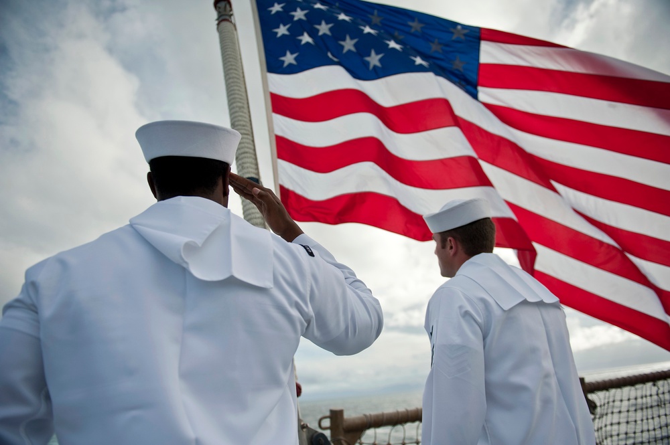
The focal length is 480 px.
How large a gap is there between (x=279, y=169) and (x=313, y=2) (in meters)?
1.89

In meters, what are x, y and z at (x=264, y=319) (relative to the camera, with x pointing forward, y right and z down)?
(1.16, -0.17, 0.23)

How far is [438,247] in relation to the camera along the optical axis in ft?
9.53

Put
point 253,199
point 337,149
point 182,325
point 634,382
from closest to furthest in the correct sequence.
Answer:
point 182,325
point 253,199
point 337,149
point 634,382

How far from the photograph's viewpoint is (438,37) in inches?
190

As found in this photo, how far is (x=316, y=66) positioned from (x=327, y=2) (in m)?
0.88

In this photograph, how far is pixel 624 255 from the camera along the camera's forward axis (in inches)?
168

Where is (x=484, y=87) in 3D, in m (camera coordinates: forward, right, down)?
(4.63, 1.43, -1.29)

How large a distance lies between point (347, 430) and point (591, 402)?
2.28 m

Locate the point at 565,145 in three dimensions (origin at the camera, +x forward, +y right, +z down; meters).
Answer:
(4.40, 2.10, -0.70)

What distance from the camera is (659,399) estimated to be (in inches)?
204

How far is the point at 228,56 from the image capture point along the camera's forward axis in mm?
3836

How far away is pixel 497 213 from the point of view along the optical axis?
13.7 ft

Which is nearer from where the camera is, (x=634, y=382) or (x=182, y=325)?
(x=182, y=325)

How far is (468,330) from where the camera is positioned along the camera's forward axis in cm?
216

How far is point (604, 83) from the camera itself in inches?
173

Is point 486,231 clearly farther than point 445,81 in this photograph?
No

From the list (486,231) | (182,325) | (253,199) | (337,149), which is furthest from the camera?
(337,149)

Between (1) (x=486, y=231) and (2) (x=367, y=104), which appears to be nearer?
(1) (x=486, y=231)

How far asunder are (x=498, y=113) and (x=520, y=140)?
33cm

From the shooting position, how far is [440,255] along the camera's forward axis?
2883mm

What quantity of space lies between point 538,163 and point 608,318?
1488 mm

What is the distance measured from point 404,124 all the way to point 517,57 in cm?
132
